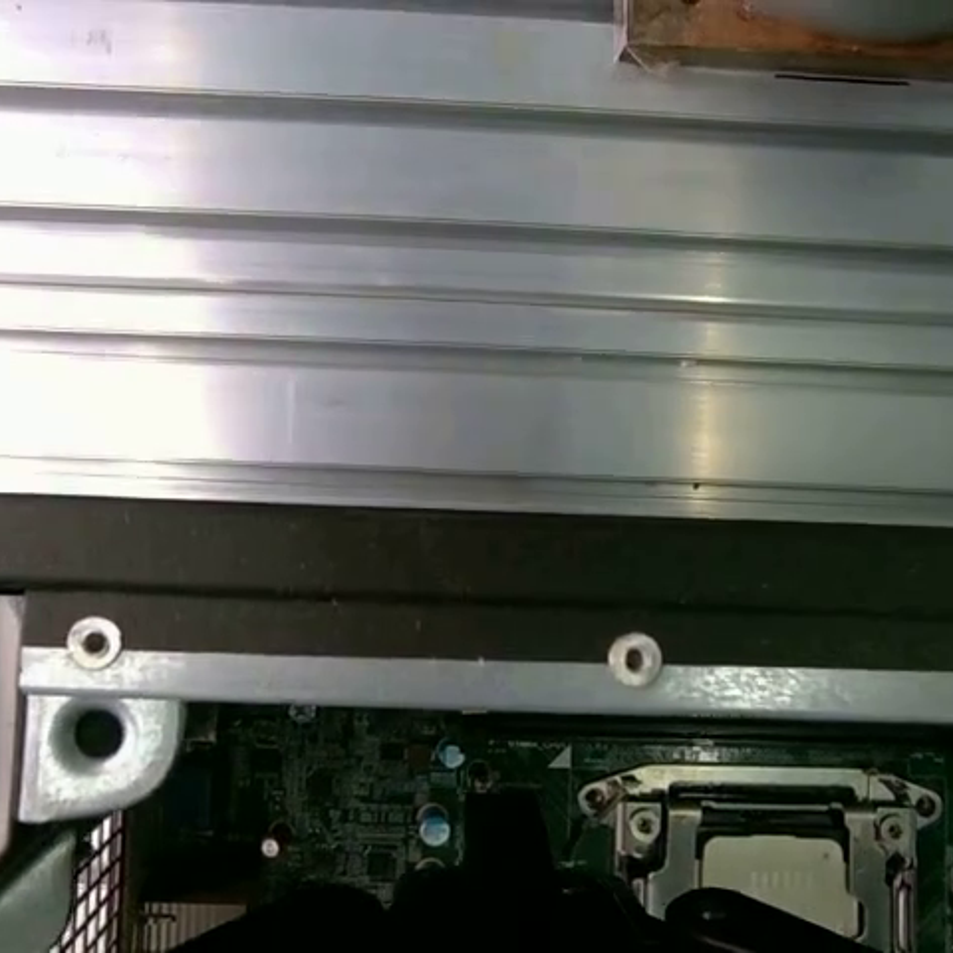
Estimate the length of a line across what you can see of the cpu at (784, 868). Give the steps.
True span ≈ 4.1 cm
Opposite edges: (708, 842), (848, 890)
Span in pixels = √((848 - 708)² + (890 - 842)²) = 148 px
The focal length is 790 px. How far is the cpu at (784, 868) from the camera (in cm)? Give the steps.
Depth = focal length · true span / span in pixels = 790 · 4.1 / 148 = 21.9 cm
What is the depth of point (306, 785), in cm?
21.5
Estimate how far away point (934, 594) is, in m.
0.073
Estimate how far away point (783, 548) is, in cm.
7.2
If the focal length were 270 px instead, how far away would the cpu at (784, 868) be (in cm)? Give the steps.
Depth = focal length · true span / span in pixels = 270 · 4.1 / 148 = 7.5 cm
